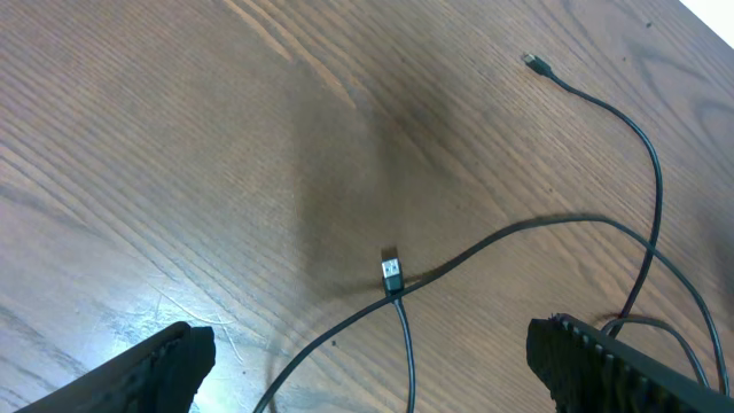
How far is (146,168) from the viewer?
254 millimetres

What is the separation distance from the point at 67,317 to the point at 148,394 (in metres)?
0.216

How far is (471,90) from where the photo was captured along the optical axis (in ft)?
1.079

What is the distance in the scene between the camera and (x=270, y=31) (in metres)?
0.290

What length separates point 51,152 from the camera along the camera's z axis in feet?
0.790

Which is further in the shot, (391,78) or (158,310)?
(391,78)

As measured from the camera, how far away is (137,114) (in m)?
0.257

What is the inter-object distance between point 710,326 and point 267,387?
16.26 inches

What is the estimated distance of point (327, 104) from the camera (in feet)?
0.961

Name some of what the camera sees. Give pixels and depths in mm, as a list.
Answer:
- small plug (533,61): 350 mm
- flat USB plug (391,273): 286 mm

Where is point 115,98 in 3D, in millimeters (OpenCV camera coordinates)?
(-176, -76, 255)

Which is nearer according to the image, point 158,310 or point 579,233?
point 158,310

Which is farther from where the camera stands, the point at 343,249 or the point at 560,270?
the point at 560,270

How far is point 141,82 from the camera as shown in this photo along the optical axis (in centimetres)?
26.1

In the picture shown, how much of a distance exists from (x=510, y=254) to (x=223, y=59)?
27.7 centimetres

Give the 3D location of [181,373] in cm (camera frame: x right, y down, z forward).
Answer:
(-4.4, 3.8, 8.6)

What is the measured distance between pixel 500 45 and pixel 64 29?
0.344 m

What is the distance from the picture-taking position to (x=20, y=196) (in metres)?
0.233
